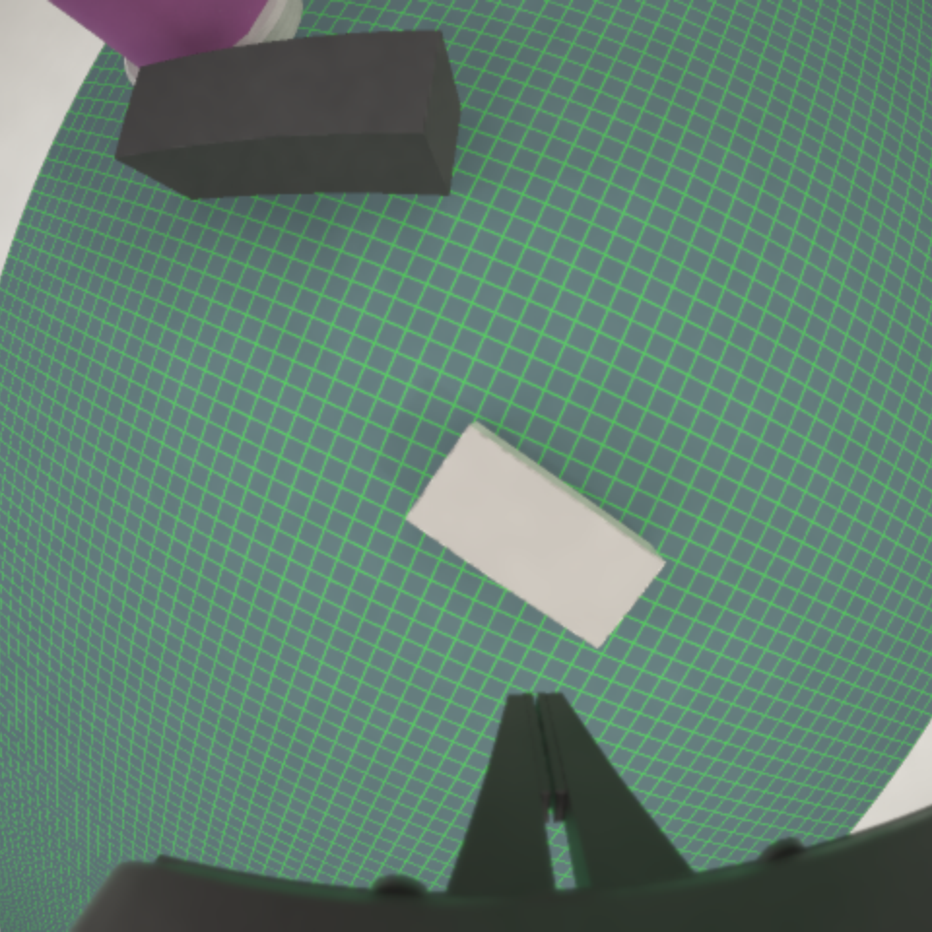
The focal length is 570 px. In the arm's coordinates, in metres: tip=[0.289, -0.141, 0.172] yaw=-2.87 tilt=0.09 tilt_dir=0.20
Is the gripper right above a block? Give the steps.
Block: pixel (534, 534)
Where the gripper would land: (532, 570)
Gap right in the image: about 0.000 m
Gap up in the image: about 0.012 m
Image right, in the arm's axes = (cos(yaw), sin(yaw)) = (cos(-2.87), sin(-2.87)) = (-0.963, -0.268)
Image up, in the arm's axes = (-sin(yaw), cos(yaw)) = (0.268, -0.963)
Move = gap right * image right + gap up * image up = 0.000 * (-0.963, -0.268) + 0.012 * (0.268, -0.963) = (0.003, -0.012) m
Goal = tip + move = (0.289, -0.141) + (0.003, -0.012) = (0.292, -0.153) m
Distance to move = sqrt(0.003^2 + (-0.012)^2) = 0.012 m
Lined up (within 0.02 m)? 0.012 < 0.02, so yes
